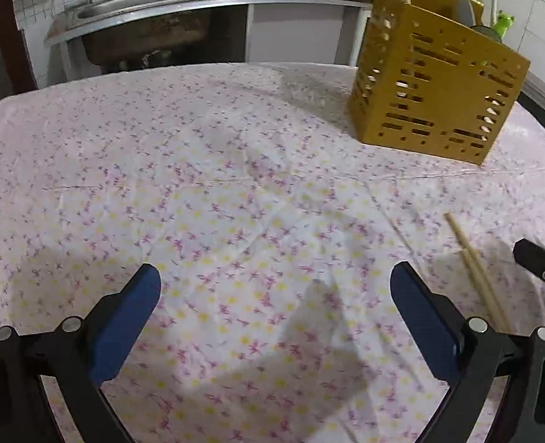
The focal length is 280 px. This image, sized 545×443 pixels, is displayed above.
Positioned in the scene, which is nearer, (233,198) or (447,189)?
(233,198)

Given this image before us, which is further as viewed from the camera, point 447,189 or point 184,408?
point 447,189

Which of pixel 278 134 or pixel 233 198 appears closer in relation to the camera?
pixel 233 198

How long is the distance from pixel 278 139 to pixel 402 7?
14.5cm

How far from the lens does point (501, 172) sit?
235mm

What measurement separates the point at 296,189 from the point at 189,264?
0.285 feet

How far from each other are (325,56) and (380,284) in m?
1.263

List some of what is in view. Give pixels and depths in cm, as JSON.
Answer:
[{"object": "yellow slotted utensil holder", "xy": [433, 89], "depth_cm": 18.6}, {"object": "sink counter", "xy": [146, 6], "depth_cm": 51.9}, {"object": "pink floral cloth", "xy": [205, 193], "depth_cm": 17.9}]

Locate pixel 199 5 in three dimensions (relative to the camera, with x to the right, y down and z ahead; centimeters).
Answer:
(-20.7, -58.5, 58.5)

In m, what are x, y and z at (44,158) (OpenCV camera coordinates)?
(-0.202, -0.048, 0.183)

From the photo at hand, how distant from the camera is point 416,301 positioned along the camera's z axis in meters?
0.091

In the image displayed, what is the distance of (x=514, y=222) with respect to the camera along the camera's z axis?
19.1 centimetres

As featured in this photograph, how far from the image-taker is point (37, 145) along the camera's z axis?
19.1 centimetres

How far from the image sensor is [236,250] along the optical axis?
15.8cm

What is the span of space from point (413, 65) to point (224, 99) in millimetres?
177

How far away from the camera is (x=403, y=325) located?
0.137 m

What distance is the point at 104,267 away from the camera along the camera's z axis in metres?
0.138

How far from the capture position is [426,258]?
0.542 ft
